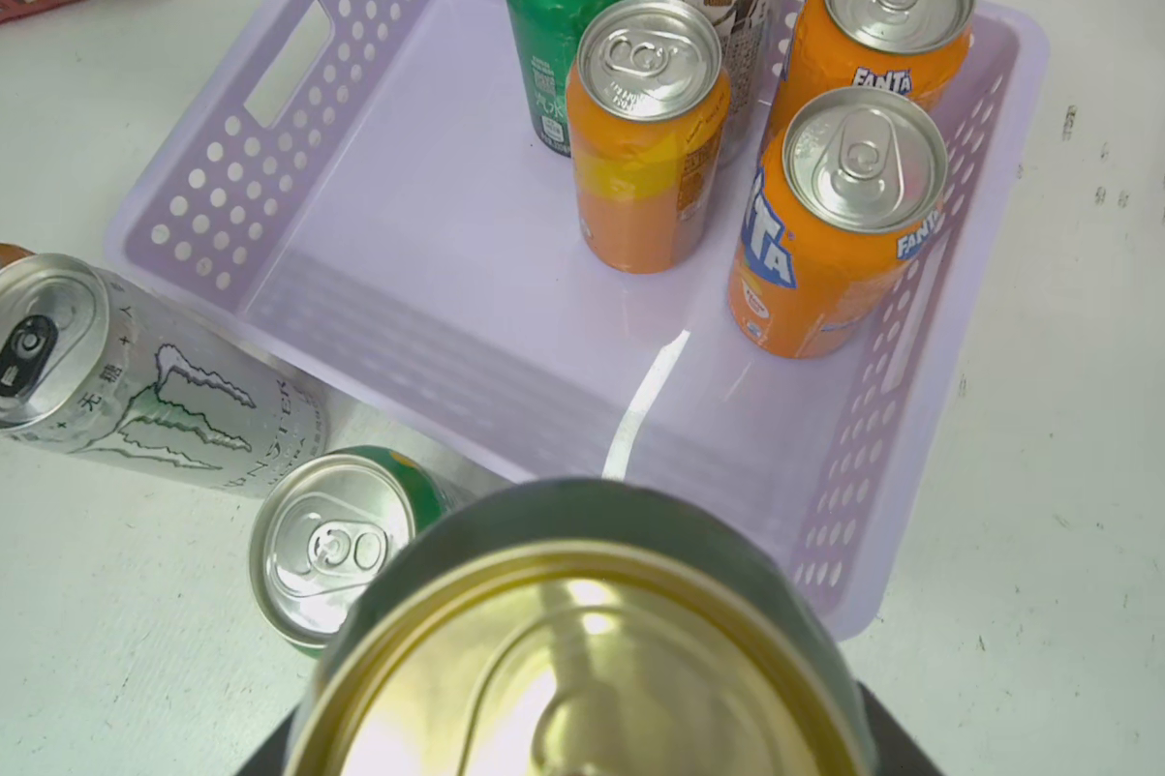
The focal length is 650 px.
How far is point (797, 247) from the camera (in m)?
0.230
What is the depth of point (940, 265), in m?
0.273
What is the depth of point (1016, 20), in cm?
27.1
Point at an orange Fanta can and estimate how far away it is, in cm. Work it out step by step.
Pixel: (852, 170)
Edge pixels: (759, 166), (901, 272)
Size in the image = √((901 - 759)² + (272 - 166)²) = 177 px
Physical size ≈ 6.1 cm
Distance from the camera = focal length × physical size / size in the image = 650 × 6.1 / 177 = 22.4 cm
